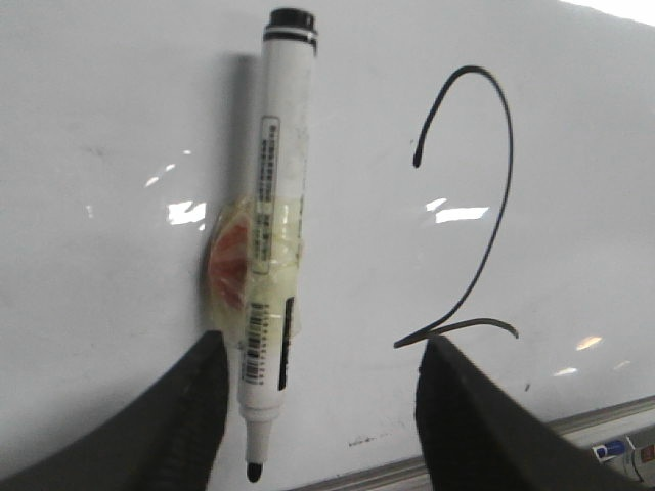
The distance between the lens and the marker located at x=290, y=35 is 13.0 cm.
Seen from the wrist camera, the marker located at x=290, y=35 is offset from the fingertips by 0.9 cm left.
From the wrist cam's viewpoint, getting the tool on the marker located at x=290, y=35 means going up.
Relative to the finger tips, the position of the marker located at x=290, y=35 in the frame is higher.
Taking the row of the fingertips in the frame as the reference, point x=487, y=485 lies below it.
